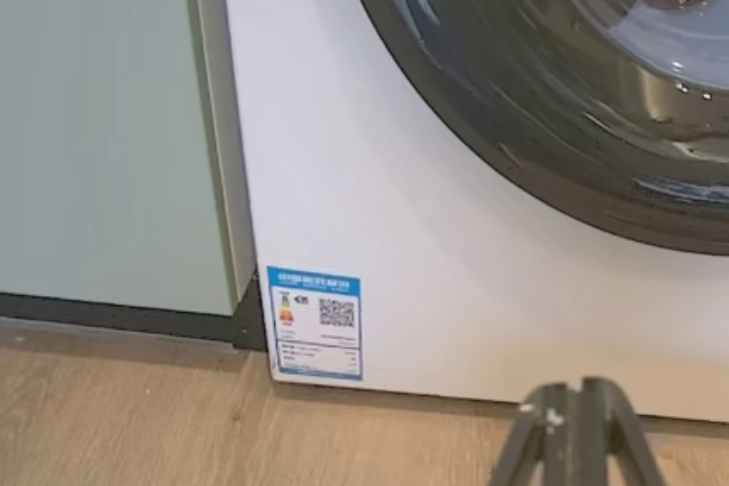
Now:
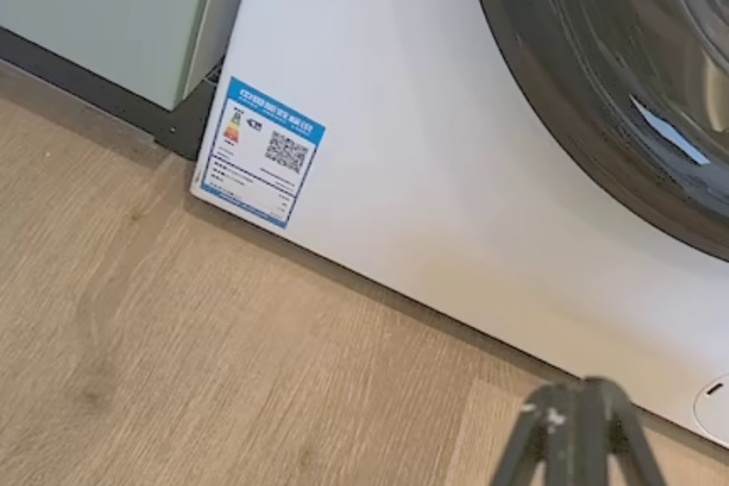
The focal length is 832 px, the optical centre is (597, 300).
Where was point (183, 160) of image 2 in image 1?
[260, 353]
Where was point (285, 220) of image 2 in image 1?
[359, 373]
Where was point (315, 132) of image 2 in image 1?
[353, 286]
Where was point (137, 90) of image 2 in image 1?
[199, 309]
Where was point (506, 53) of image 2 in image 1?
[477, 150]
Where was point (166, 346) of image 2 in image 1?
out of view
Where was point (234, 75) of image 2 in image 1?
[268, 264]
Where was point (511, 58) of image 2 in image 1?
[483, 153]
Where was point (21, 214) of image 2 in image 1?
[139, 450]
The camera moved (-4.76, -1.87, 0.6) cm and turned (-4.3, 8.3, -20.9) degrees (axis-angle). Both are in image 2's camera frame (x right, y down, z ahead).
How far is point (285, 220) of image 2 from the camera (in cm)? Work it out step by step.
Same point in image 1: (359, 373)
Lens distortion: small
With the camera's turn undone = (359, 373) rotated by (4.3, -8.3, 20.9) degrees = (225, 197)
Parallax in x = 225 - 285 = -60 px
Pixels from centre = 225 - 597 = -372 px
Depth = (focal length * move right - pixels from centre * move ahead) / parallax = (832 * (-4.76) - (-372) * 0.6) / (-60) = (-3960.32 - (-223.2)) / (-60) = -3737.12 / (-60) = 62.3 cm
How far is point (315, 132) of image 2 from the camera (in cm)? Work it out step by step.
Same point in image 1: (353, 286)
Lens distortion: small
With the camera's turn undone = (353, 286) rotated by (4.3, -8.3, 20.9) degrees = (250, 108)
Parallax in x = 250 - 315 = -65 px
Pixels from centre = 250 - 597 = -347 px
Depth = (focal length * move right - pixels from centre * move ahead) / parallax = (832 * (-4.76) - (-347) * 0.6) / (-65) = (-3960.32 - (-208.2)) / (-65) = -3752.12 / (-65) = 57.7 cm
